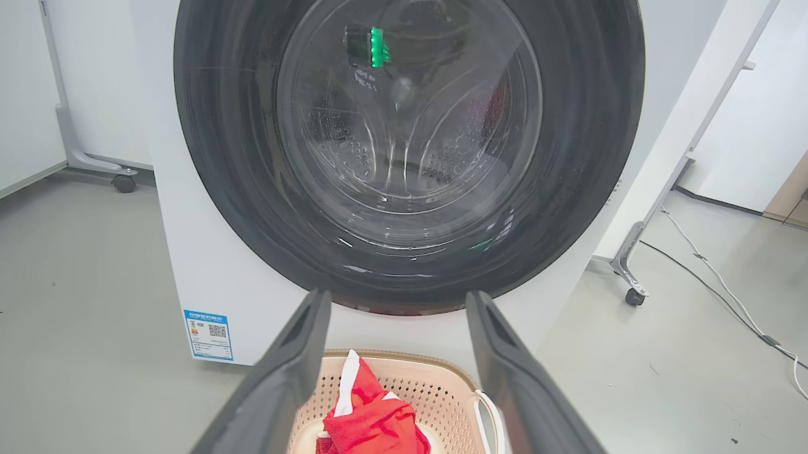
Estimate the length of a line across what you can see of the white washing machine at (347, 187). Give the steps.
Actual size ≈ 49.0 cm
Endpoints: (158, 187), (614, 187)
Size in the image = 614 - 158 = 456 px
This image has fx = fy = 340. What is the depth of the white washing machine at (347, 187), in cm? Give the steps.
Distance from the camera = focal length × actual size / size in the image = 340 × 49.0 / 456 = 36.5 cm
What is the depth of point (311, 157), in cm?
38.2
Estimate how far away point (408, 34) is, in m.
0.332
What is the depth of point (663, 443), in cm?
56.1
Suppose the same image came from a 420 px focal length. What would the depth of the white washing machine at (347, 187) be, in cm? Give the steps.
Distance from the camera = focal length × actual size / size in the image = 420 × 49.0 / 456 = 45.1 cm
